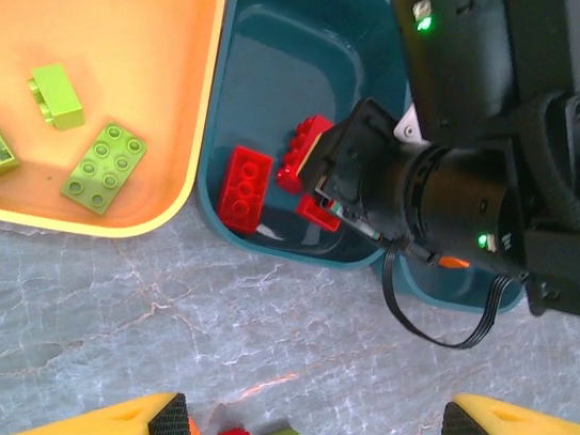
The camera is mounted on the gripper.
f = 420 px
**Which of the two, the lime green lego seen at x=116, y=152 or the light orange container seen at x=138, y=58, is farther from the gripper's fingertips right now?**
the light orange container

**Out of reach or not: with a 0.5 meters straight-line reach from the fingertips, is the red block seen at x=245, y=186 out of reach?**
no

